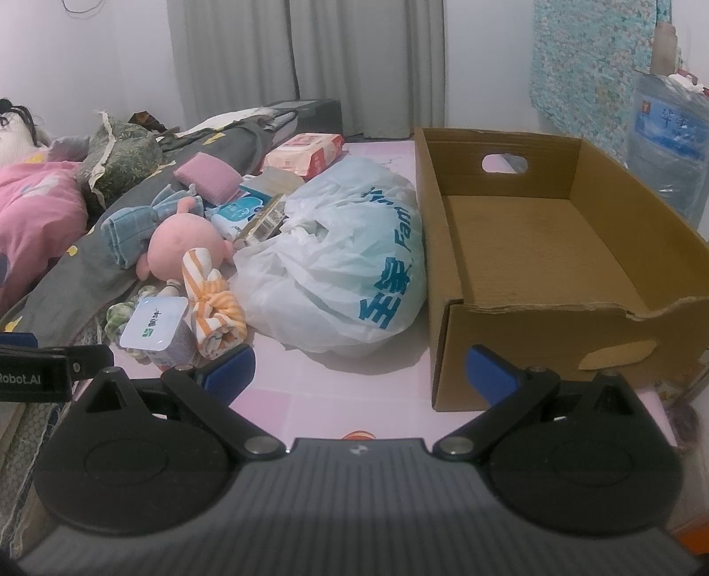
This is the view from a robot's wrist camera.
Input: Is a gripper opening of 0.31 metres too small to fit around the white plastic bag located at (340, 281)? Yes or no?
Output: No
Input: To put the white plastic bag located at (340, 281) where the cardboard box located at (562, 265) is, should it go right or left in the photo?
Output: Right
